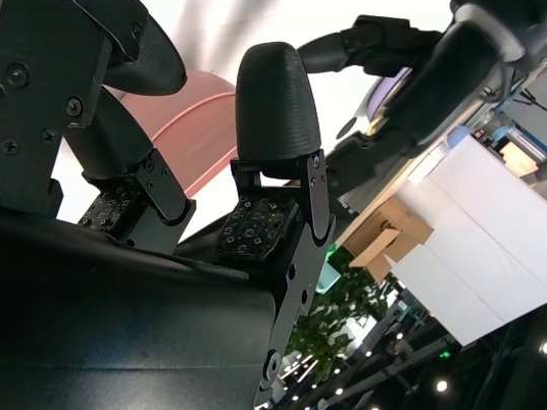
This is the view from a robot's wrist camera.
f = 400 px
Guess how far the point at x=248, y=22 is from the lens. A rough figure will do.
Depth: 0.31 metres.
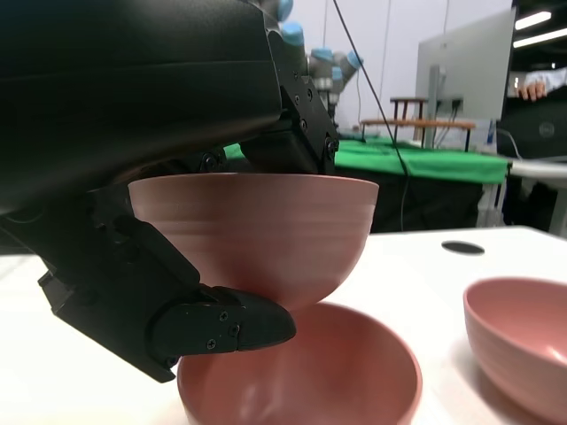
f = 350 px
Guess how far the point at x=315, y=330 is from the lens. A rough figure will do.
Depth: 0.23 metres.
